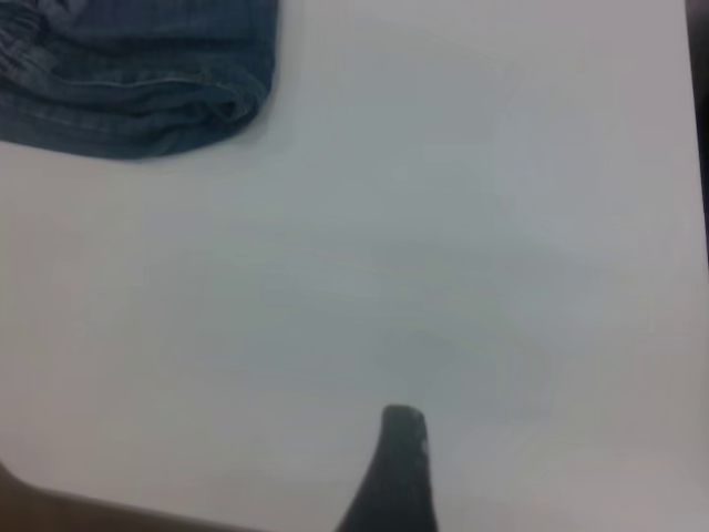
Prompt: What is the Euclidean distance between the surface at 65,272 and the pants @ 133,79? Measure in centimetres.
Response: Around 14.6 centimetres.

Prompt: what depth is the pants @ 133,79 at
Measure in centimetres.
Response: Around 49.0 centimetres.

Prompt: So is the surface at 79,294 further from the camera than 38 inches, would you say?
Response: No.

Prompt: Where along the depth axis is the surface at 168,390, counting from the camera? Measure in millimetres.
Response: Around 430 millimetres.

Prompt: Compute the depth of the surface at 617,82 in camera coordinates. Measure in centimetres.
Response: Around 54.4 centimetres.

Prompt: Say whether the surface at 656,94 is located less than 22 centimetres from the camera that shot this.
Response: No.

